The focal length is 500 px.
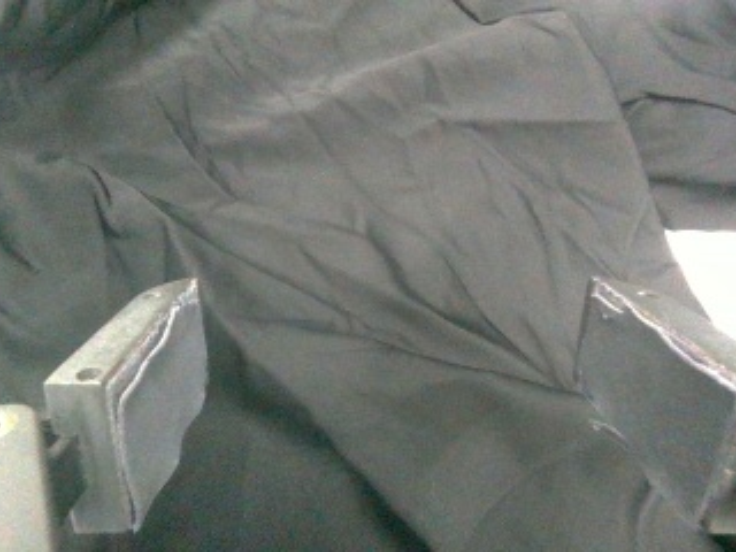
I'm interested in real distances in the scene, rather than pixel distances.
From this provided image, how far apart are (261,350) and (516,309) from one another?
7.9cm

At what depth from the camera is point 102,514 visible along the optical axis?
0.060 meters

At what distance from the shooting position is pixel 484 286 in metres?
0.157

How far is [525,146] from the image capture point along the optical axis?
19.1cm

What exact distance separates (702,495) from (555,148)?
0.150m

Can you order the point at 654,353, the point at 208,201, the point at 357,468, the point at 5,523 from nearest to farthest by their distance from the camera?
the point at 5,523 < the point at 654,353 < the point at 357,468 < the point at 208,201

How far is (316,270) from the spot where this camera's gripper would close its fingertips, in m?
0.035

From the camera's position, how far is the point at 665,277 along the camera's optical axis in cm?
18.2

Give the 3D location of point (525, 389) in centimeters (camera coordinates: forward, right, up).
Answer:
(14.4, 4.4, -3.2)

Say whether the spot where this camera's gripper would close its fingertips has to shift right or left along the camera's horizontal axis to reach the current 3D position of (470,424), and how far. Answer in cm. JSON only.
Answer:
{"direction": "right", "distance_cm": 2.4}

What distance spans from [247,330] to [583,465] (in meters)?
0.098

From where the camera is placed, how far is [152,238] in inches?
5.24

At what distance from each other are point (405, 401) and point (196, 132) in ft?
0.338

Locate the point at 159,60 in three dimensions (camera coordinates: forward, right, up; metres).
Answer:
(0.163, -0.070, 0.072)

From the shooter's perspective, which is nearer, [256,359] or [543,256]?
[256,359]

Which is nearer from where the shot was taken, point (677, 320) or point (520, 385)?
point (677, 320)

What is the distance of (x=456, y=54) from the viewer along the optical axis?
20.8 centimetres

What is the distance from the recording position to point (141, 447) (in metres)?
0.066

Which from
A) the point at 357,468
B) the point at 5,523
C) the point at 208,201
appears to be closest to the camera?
the point at 5,523

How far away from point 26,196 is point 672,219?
22.3 cm

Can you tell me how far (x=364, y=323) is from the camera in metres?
0.140

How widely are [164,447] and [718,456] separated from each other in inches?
2.99

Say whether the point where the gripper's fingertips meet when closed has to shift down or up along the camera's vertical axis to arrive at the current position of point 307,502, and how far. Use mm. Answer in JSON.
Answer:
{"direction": "down", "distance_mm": 46}

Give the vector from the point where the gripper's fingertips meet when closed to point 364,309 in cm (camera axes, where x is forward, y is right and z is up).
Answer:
(2.8, -0.4, -0.2)

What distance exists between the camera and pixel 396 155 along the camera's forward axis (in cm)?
17.3

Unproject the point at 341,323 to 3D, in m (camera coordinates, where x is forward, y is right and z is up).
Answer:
(0.138, -0.007, -0.013)

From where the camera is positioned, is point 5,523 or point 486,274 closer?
point 5,523
